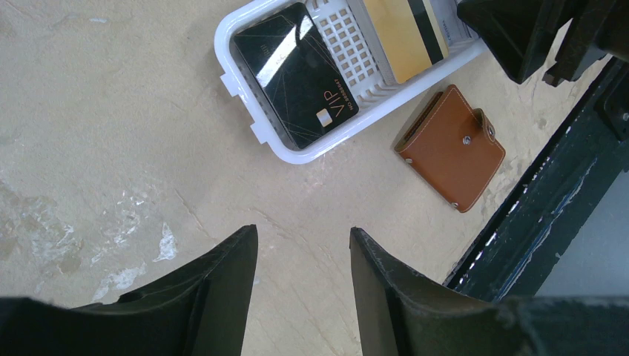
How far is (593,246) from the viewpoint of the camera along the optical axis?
41.3 cm

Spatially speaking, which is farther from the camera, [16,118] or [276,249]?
[276,249]

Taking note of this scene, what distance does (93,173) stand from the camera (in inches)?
8.52

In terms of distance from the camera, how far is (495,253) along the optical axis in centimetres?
35.8

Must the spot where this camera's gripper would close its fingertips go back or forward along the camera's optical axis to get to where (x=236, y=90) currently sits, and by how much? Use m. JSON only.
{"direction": "forward", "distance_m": 0.053}

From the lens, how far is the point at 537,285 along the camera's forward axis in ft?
1.268

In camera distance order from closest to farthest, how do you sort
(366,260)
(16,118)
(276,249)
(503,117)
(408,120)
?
(366,260), (16,118), (276,249), (408,120), (503,117)

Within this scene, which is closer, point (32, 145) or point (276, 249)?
point (32, 145)

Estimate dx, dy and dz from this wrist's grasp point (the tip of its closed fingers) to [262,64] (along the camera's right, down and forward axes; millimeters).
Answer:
(-30, -101, 61)

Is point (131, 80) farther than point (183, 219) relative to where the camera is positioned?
No

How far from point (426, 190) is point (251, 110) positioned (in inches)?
7.60

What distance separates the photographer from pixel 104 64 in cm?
20.8

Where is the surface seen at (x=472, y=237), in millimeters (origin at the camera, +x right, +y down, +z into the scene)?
(167, 62, 348)

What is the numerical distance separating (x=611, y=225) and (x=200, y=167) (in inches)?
20.25

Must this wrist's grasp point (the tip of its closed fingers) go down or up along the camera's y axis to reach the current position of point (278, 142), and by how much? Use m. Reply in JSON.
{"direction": "up", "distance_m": 0.050}

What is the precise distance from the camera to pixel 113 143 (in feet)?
0.714

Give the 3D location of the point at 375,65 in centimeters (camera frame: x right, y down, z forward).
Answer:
(4.7, -9.7, 26.8)

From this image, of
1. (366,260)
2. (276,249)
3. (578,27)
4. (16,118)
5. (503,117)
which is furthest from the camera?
(503,117)

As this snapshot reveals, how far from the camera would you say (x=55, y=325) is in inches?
1.48

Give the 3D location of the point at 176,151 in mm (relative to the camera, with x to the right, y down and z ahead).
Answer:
(-105, -21, 232)

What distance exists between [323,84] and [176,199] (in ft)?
0.450

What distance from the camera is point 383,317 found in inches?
2.94

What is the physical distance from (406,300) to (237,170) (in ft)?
0.666

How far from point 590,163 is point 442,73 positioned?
276 millimetres

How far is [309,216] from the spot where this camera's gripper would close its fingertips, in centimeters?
12.9

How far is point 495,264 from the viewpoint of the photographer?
1.182 ft

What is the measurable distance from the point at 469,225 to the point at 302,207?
0.632 ft
